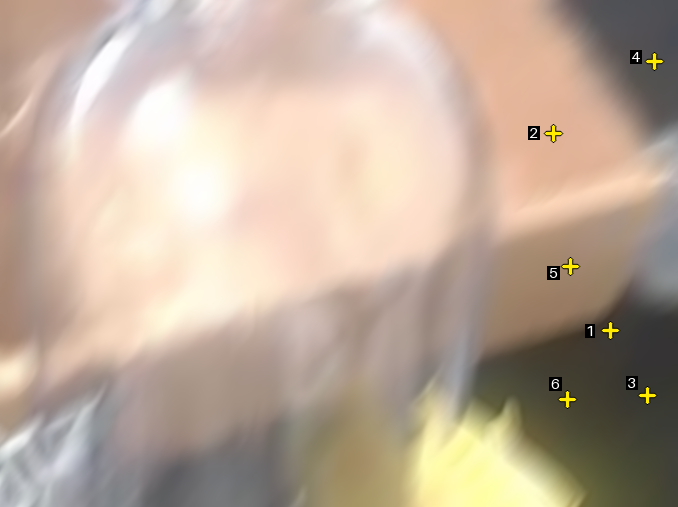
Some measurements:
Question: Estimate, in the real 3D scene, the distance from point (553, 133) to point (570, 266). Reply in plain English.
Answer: 1.7 inches or so.

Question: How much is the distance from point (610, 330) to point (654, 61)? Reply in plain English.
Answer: Roughly 4.6 inches in a straight line.

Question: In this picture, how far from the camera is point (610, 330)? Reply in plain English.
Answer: 11.3 inches, roughly.

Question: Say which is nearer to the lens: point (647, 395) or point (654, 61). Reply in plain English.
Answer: That's point (647, 395).

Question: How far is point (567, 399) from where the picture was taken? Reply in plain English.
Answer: Point (567, 399) sits about 10.7 inches away.

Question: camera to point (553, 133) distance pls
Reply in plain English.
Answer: Estimated at 11.3 inches.

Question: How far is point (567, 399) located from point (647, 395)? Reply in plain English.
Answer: approx 0.8 inches

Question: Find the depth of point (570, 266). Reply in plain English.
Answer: I'd estimate 10.4 inches.

